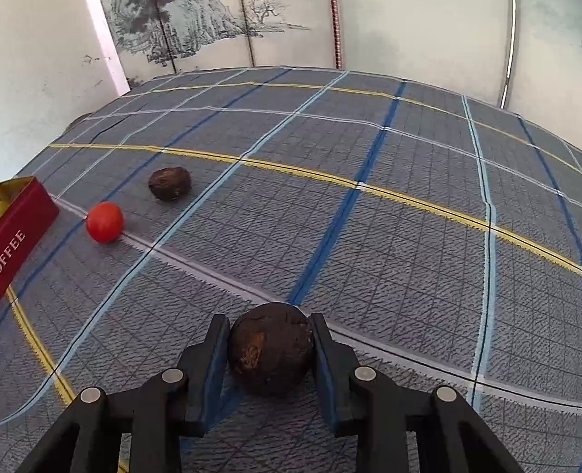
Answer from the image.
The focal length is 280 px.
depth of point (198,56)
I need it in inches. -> Its depth is about 43.2 inches.
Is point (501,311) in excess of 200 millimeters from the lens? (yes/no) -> no
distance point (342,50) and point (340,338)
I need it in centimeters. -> Close to 82.7 centimeters.
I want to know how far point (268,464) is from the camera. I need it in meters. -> Approximately 0.085 meters.
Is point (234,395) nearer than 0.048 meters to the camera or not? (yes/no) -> no
